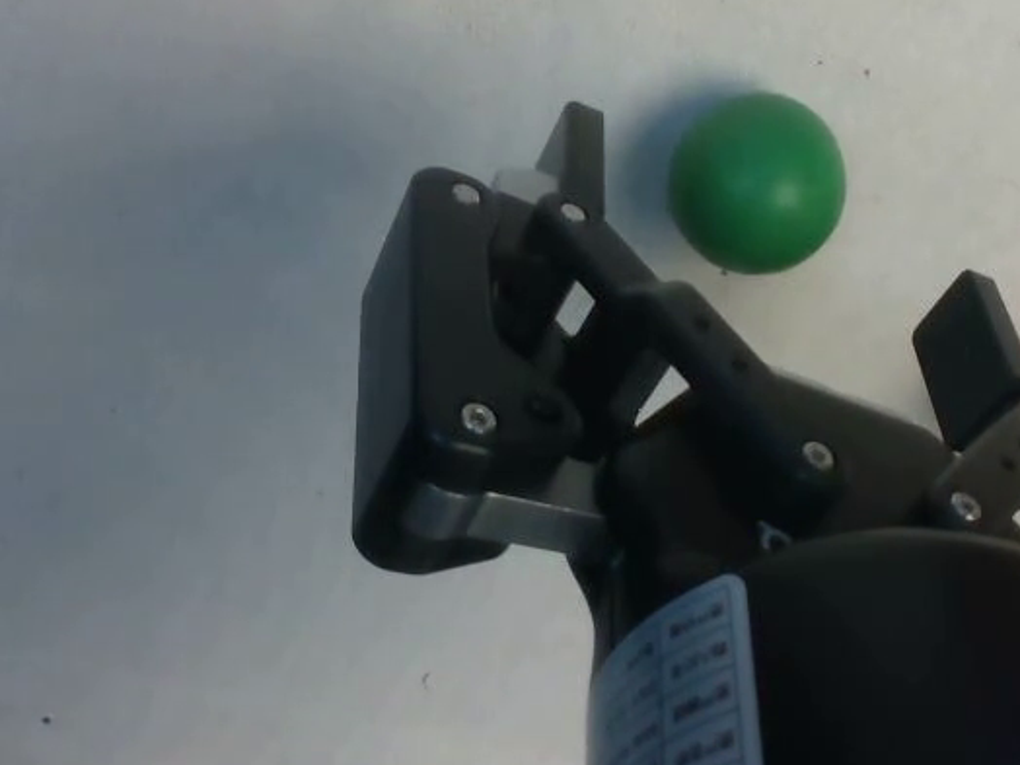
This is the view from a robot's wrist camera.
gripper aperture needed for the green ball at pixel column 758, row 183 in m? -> 0.042 m
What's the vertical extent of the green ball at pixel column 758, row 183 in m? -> 0.043 m
